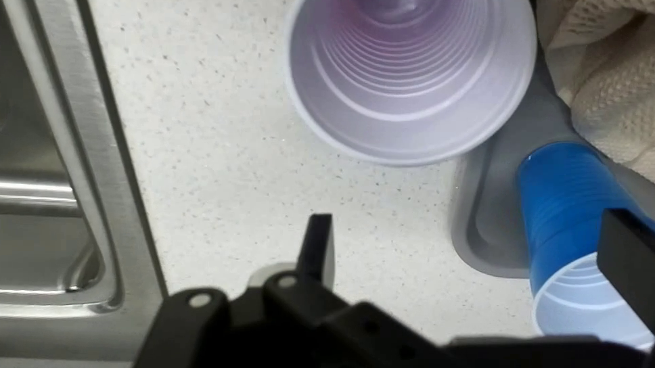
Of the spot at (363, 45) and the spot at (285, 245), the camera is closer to the spot at (363, 45).
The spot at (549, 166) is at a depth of 31.5 cm.
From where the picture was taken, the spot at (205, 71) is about 32.4 cm away.
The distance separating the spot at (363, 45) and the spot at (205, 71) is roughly 12.1 cm.
